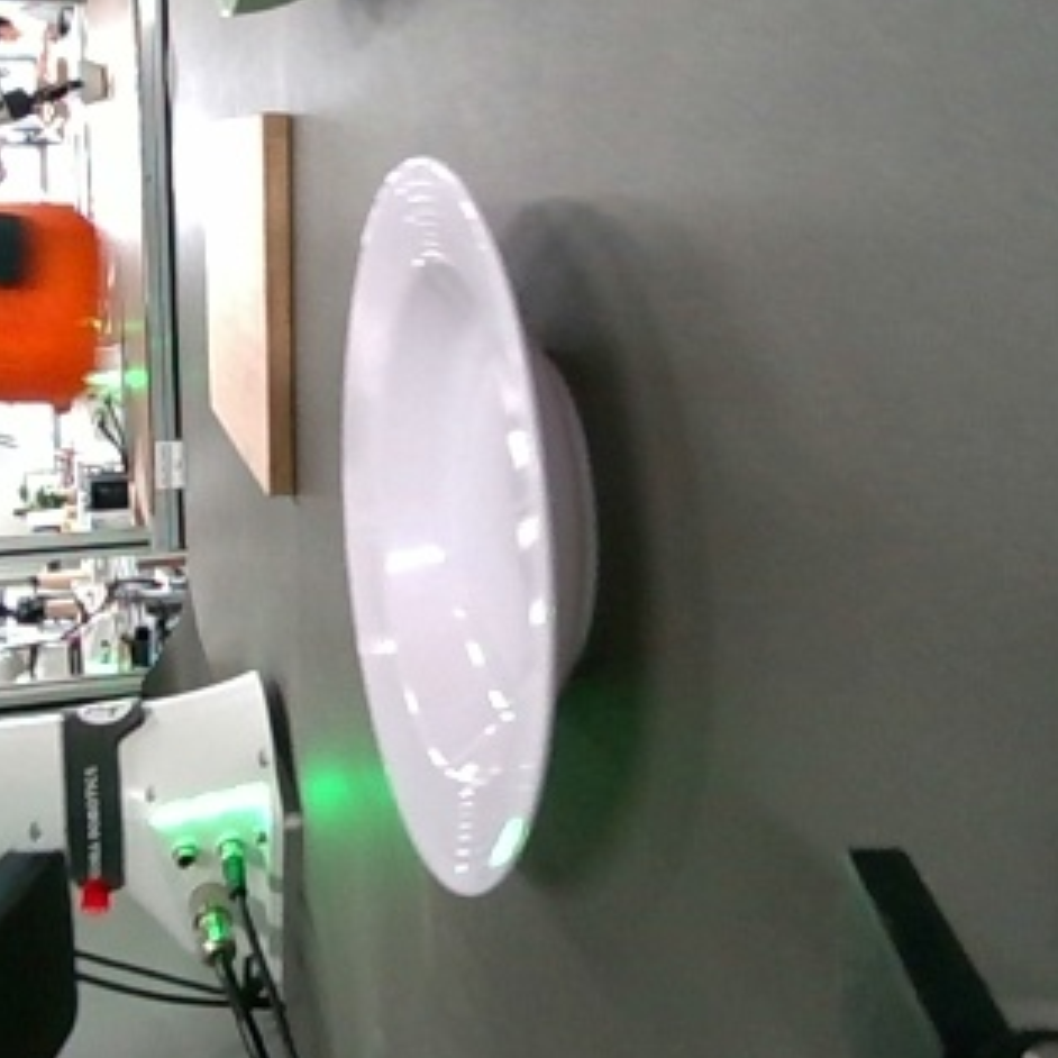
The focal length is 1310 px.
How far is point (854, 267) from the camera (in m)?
0.239
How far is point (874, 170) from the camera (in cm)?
23.0
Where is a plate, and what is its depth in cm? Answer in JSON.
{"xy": [456, 530], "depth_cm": 44.6}
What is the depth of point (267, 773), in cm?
88.8
